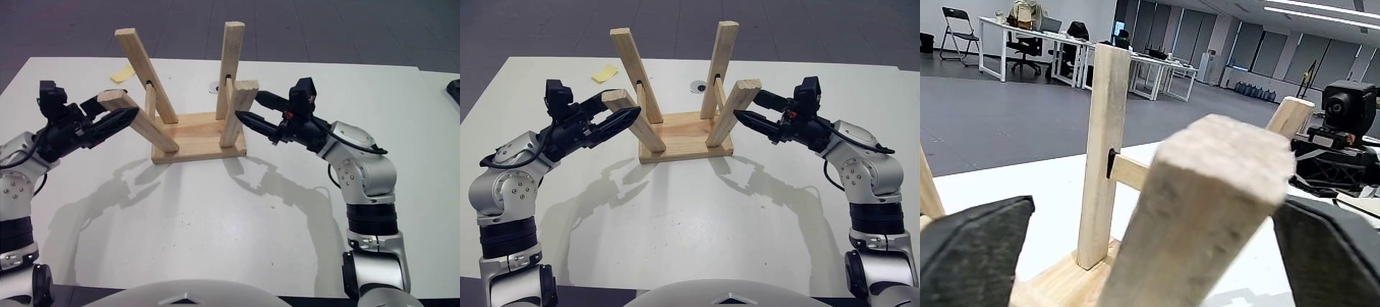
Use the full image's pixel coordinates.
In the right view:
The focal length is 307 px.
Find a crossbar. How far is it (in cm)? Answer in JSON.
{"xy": [1134, 172], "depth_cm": 26.4}
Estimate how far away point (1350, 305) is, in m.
0.064
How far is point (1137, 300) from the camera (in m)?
0.100
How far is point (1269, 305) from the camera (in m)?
0.376
